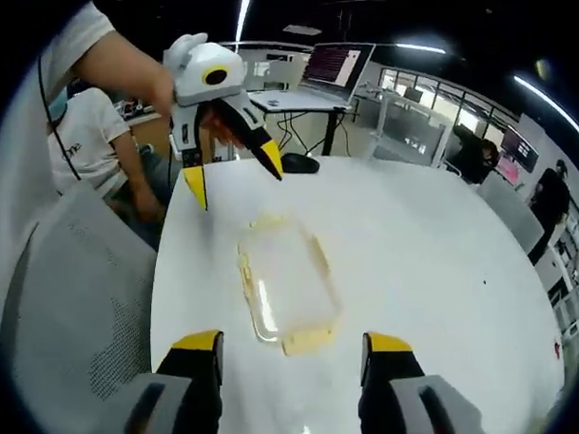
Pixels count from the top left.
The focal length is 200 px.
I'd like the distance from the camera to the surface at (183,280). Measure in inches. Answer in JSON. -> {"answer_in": 9.0}
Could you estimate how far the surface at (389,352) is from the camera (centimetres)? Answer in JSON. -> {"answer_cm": 7.1}
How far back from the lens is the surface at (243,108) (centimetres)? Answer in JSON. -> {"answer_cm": 22.1}
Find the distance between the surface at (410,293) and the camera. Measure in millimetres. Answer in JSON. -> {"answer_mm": 244}
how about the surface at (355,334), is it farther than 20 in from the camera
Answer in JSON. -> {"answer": false}
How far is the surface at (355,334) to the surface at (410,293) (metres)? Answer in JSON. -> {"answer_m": 0.116}
